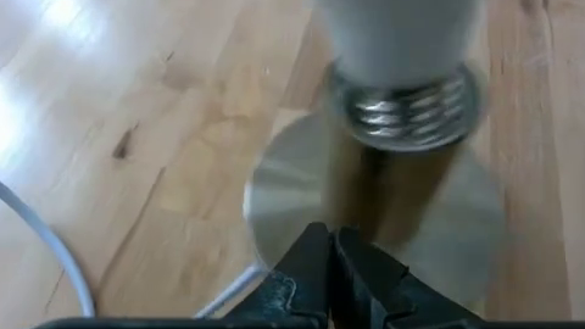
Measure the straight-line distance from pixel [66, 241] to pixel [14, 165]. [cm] 5.7 cm
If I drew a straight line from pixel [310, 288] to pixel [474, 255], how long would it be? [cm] 10.9 cm
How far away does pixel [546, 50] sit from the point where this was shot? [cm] 21.0 cm
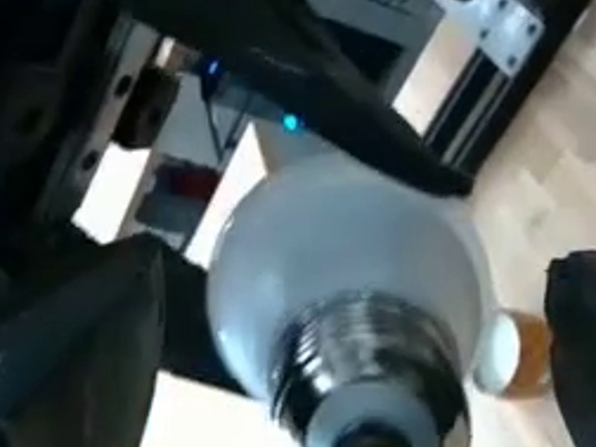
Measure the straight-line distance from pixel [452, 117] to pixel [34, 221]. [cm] 54.6 cm
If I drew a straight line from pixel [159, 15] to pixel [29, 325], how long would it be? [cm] 8.1 cm
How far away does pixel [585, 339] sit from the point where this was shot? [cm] 9.2 cm
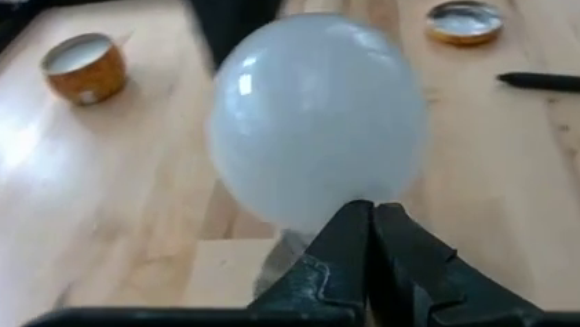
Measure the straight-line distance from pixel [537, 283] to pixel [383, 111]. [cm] 14.9 cm
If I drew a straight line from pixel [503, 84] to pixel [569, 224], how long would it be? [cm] 11.7 cm
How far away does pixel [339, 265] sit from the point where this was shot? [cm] 7.1 cm
